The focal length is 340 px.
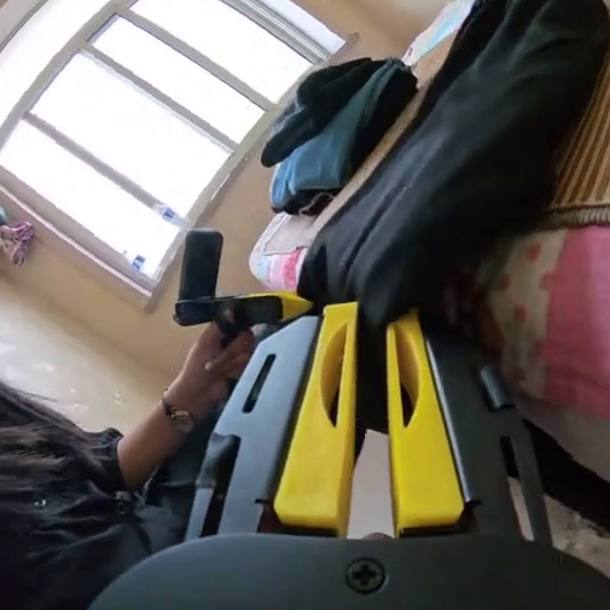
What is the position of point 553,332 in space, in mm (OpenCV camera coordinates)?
(105, 11, 117)

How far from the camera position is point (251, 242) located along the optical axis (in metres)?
1.704

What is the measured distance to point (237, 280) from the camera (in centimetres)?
170.8

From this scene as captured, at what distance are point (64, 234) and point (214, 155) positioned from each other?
3.013 ft

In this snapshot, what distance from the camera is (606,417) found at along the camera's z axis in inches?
3.61

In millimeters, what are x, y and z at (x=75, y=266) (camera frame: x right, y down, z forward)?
(-1193, -202, 1552)

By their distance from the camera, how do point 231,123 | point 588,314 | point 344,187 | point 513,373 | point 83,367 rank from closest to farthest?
point 588,314
point 513,373
point 344,187
point 83,367
point 231,123

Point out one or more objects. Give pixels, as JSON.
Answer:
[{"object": "window", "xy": [122, 110]}, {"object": "pants", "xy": [474, 133]}]

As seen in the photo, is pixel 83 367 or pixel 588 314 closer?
pixel 588 314

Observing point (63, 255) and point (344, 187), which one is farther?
point (63, 255)

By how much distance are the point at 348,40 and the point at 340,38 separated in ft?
0.186

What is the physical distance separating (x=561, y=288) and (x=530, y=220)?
0.043 m

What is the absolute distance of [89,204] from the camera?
1.649 meters

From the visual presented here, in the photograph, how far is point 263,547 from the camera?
5.0 centimetres

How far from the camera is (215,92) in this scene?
1.709 meters

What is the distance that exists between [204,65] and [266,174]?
32.04 inches

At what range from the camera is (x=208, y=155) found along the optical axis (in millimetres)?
1748

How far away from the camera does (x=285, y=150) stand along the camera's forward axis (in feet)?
2.225
